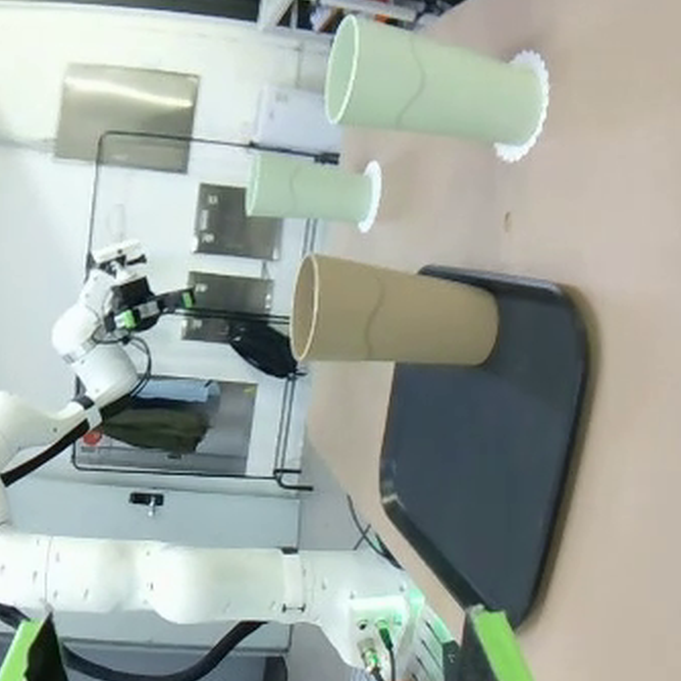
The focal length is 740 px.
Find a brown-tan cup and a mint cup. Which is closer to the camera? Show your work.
Brown-tan cup: at (357, 312), depth: about 54.7 cm
Mint cup: at (390, 80), depth: about 48.3 cm
Depths: 48.3 < 54.7
Answer: mint cup
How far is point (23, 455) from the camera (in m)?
1.26
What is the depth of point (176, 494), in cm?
446.6
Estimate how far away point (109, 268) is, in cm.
118.8
